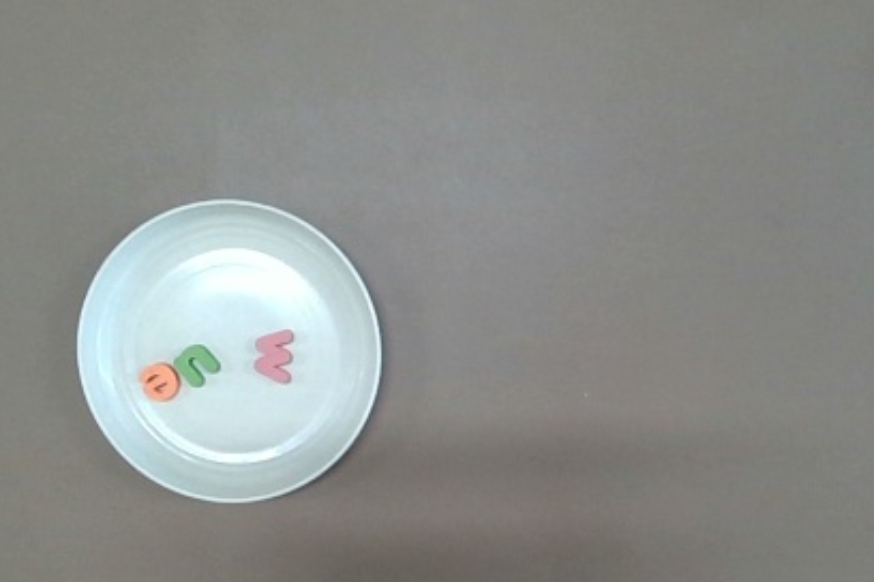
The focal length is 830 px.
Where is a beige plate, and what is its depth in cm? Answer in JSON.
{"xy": [234, 454], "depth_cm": 57.1}
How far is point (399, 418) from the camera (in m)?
0.570
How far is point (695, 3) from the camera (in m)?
0.531
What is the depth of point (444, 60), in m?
0.539
